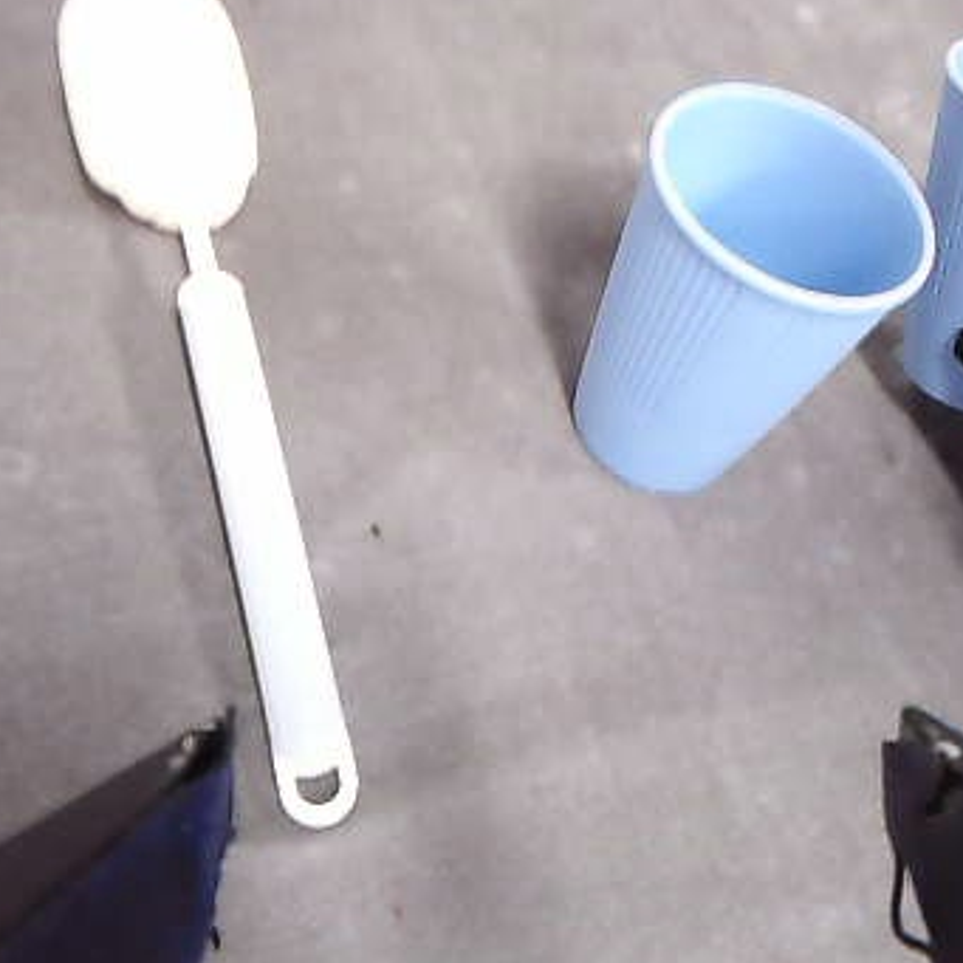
1. How big is the blue cup at [778, 230] along its longest side? A rough figure will do.
~119 mm
2. width of the blue cup at [778, 230]? A rough figure will do.
~73 mm
3. Looking at this photo, what's the depth of the blue cup at [778, 230]? A rough figure will do.
~393 mm
